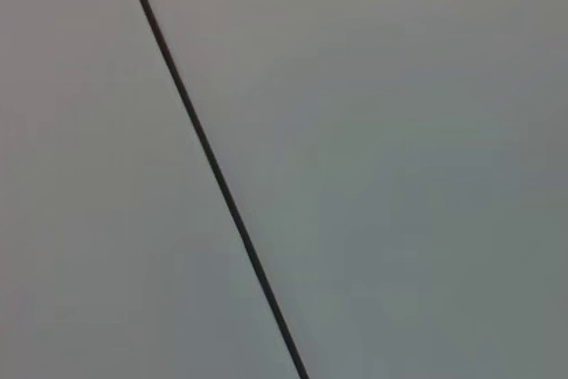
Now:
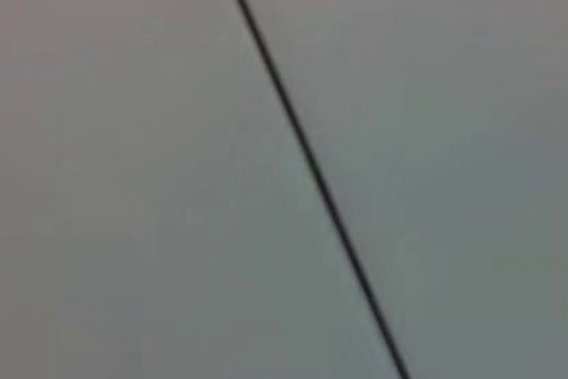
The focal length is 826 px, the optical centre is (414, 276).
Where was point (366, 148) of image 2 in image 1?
[291, 228]
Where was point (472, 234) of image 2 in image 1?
[385, 302]
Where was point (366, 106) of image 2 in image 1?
[291, 191]
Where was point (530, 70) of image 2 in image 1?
[433, 160]
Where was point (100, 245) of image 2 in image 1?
[52, 317]
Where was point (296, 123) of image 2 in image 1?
[229, 206]
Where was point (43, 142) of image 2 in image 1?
[0, 226]
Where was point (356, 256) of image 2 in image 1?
[283, 323]
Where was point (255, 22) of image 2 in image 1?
[193, 119]
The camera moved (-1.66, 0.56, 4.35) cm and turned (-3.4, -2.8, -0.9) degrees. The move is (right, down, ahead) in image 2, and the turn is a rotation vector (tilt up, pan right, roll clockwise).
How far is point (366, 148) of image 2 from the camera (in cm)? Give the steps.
In image 1: (291, 228)
Lens distortion: small
With the camera's turn undone = (291, 228) rotated by (3.4, 2.8, 0.9) degrees = (333, 177)
Shift in x = 333 - 366 = -33 px
Pixels from centre = 333 - 414 = -81 px
Depth = (focal length * move right - pixels from centre * move ahead) / shift = (826 * (-1.66) - (-81) * 4.35) / (-33) = (-1371.16 - (-352.35)) / (-33) = -1018.81 / (-33) = 30.9 cm
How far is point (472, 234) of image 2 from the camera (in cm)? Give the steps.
In image 1: (385, 302)
Lens distortion: small
With the camera's turn undone = (385, 302) rotated by (3.4, 2.8, 0.9) degrees = (425, 253)
Shift in x = 425 - 472 = -47 px
Pixels from centre = 425 - 414 = 11 px
Depth = (focal length * move right - pixels from centre * move ahead) / shift = (826 * (-1.66) - 11 * 4.35) / (-47) = (-1371.16 - 47.85) / (-47) = -1419.01 / (-47) = 30.2 cm
